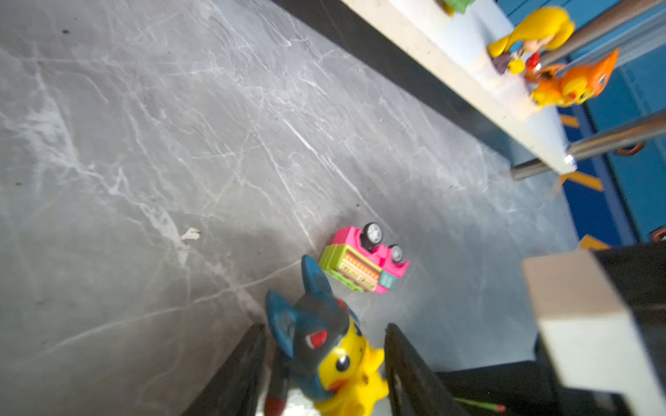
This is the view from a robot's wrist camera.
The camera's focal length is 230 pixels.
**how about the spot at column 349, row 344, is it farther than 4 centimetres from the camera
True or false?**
True.

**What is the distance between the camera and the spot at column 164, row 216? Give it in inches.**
4.4

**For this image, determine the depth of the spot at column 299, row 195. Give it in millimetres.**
154

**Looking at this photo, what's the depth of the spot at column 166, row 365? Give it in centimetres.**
9.9

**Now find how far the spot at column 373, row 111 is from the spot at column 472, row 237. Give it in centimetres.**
17.2

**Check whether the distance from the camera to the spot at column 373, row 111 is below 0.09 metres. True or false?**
False.

